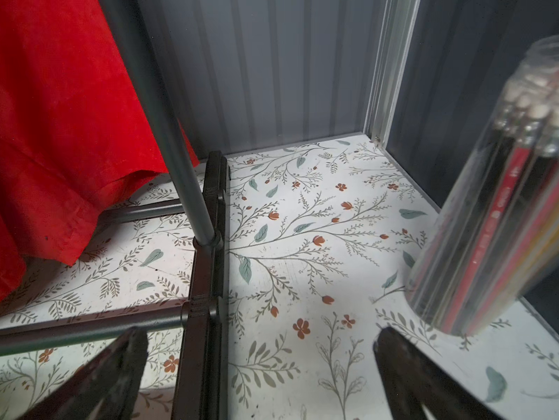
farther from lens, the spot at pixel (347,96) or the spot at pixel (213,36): The spot at pixel (347,96).
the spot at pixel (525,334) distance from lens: 0.222m.
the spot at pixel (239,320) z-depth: 0.241m.
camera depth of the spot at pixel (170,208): 0.343m.
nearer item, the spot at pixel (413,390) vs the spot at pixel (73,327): The spot at pixel (413,390).
